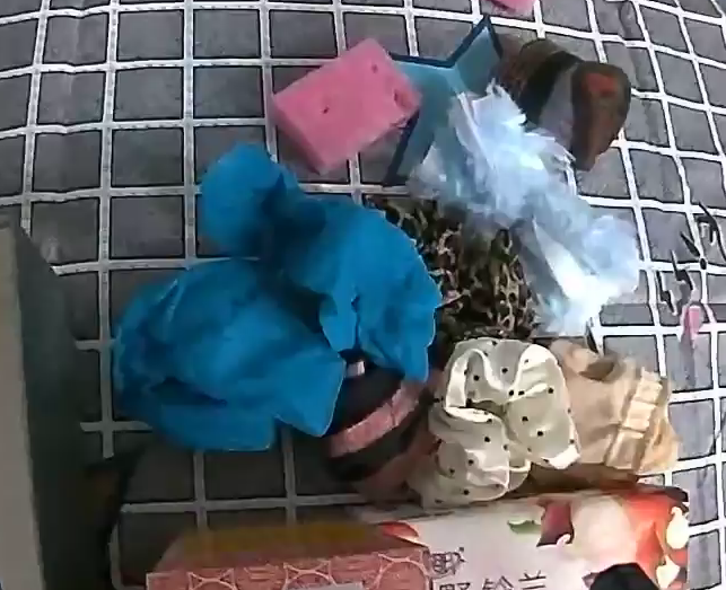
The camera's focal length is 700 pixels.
(1) Which has the larger distance to the camera, the spot at pixel (701, 498) or the spot at pixel (255, 493)? Format: JSON
Solution: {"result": "spot at pixel (701, 498)"}
(2) Give the depth of the leopard-print scrunchie at (469, 269) relative to the camera. I need it in m. Format: JSON
Solution: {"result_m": 0.224}
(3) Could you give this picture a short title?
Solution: Fabric Bits on Checked Cloth
(4) What's the length of the vector from the beige sock at (622, 410) to the leopard-print scrunchie at (469, 269) (m)? Format: JSON
Solution: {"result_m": 0.069}
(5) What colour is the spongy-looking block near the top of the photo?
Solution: Pink
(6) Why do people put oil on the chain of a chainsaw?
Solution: Oil cuts friction and heat between the chain and the guide bar, so both wear more slowly.
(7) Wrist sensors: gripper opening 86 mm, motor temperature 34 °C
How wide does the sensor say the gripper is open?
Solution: The sensor gives the gripper opening as 86 mm.
(8) Report the depth value at the spot at pixel (382, 375). I need it in m. Format: JSON
Solution: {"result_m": 0.200}
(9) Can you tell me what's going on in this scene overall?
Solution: A jumble of soft items, including bright blue fabric, a leopard-print piece and a polka-dot scrunchie, is piled on a grey cloth with a white grid. A pink block and something fluffy and pale blue lie towards the top. Printed boxes sit along the bottom edge.
